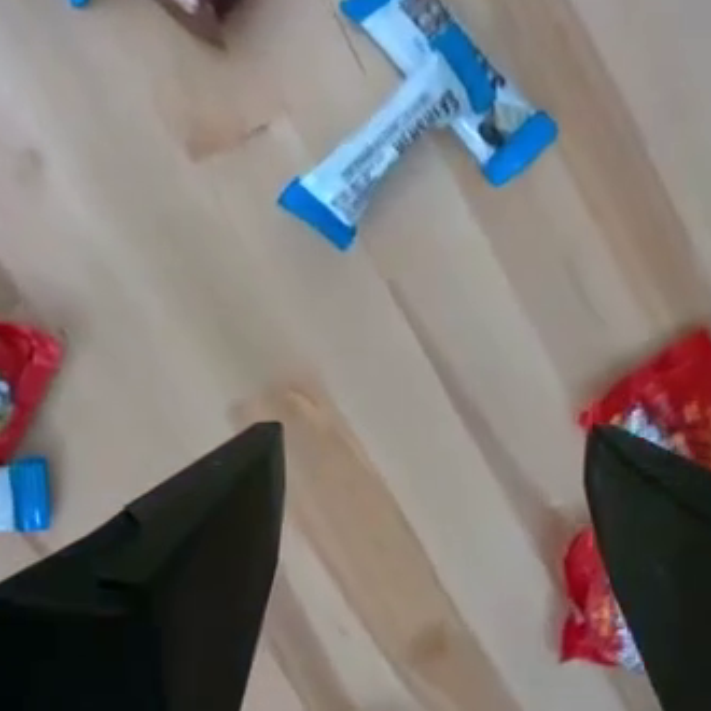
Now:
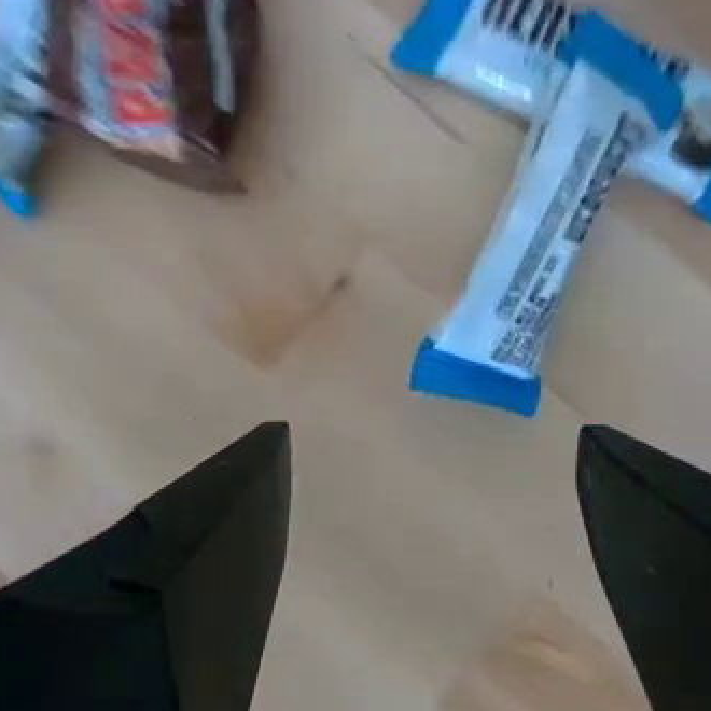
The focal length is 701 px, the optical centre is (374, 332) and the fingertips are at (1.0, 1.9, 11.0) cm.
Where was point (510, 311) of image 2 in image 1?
[349, 177]
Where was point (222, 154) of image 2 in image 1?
[219, 19]
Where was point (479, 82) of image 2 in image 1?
[385, 40]
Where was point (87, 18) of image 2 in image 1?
out of view
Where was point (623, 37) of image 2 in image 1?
[474, 49]
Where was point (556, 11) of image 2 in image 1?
[443, 19]
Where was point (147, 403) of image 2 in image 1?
[111, 156]
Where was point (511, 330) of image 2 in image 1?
[346, 190]
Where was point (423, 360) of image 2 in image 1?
[290, 189]
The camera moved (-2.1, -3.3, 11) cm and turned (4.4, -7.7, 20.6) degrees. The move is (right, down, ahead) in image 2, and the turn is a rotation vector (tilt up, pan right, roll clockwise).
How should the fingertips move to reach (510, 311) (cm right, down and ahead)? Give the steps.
Match in image 1: (349, 177)
Lens distortion: small
Corrected for the turn = (349, 177) rotated by (-4.4, 7.7, -20.6) degrees = (398, 233)
Shift in x = 398 - 510 = -112 px
Pixels from centre = 398 - 374 = 24 px
Depth = (focal length * move right - pixels from centre * move ahead) / shift = (701 * (-2.1) - 24 * 11) / (-112) = (-1472.1 - 264) / (-112) = -1736.1 / (-112) = 15.5 cm
Right of the camera = (x - centre x) * depth / focal length = (510 - 374) * 15.5 / 701 = 3.0 cm
Down from the camera = (y - centre y) * depth / focal length = (311 - 332) * 15.5 / 701 = -0.5 cm
From the fingertips = (right, down, depth) - fingertips = (3.0, -0.5, 15.5) - (1.0, 1.9, 11.0) = (2.0, -2.4, 4.5) cm
Between the fingers? no
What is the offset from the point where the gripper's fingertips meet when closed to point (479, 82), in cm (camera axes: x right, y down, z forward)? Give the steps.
Match in image 1: (385, 40)
Lens distortion: small
Corrected for the turn = (385, 40) rotated by (-4.4, 7.7, -20.6) degrees = (384, 98)
Shift in x = 384 - 479 = -95 px
Pixels from centre = 384 - 374 = 10 px
Depth = (focal length * move right - pixels from centre * move ahead) / shift = (701 * (-2.1) - 10 * 11) / (-95) = (-1472.1 - 110) / (-95) = -1582.1 / (-95) = 16.7 cm
Right of the camera = (x - centre x) * depth / focal length = (479 - 374) * 16.7 / 701 = 2.5 cm
Down from the camera = (y - centre y) * depth / focal length = (82 - 332) * 16.7 / 701 = -6.0 cm
From the fingertips = (right, down, depth) - fingertips = (2.5, -6.0, 16.7) - (1.0, 1.9, 11.0) = (1.5, -7.9, 5.7) cm
Between the fingers? no
